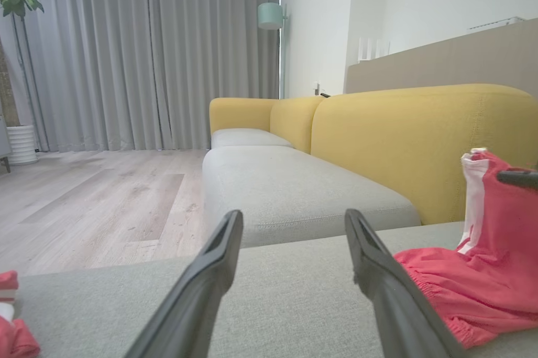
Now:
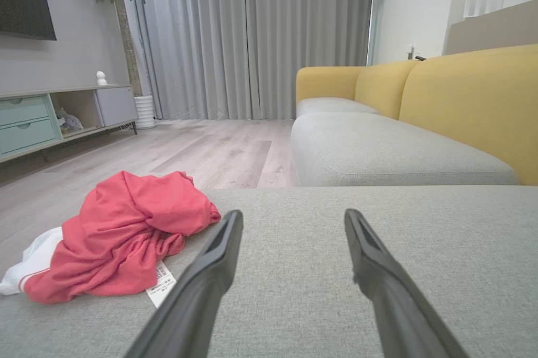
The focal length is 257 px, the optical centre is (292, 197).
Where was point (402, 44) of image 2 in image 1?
[310, 80]
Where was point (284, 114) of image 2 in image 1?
[200, 143]
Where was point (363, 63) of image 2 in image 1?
[276, 95]
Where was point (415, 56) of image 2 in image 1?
[321, 92]
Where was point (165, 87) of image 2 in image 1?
[52, 114]
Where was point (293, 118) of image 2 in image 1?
[208, 148]
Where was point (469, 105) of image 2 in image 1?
[368, 142]
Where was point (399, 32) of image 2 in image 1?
[306, 69]
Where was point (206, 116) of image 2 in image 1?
[106, 147]
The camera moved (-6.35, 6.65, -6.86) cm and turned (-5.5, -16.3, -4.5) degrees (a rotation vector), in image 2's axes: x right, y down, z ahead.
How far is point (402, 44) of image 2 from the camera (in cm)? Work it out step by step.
In image 1: (310, 80)
Lens distortion: small
Without the rotation = (310, 80) rotated by (5.5, 16.3, 4.5) degrees = (402, 44)
Disparity in x = 402 - 402 = 0 px, too small to triangulate
Depth by eye ≈ 228.4 cm
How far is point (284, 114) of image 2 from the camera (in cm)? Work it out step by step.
In image 1: (200, 143)
Lens distortion: small
Without the rotation = (200, 143) rotated by (5.5, 16.3, 4.5) degrees = (281, 116)
Disparity in x = 281 - 284 = -3 px, too small to triangulate
Depth by eye ≈ 372.1 cm
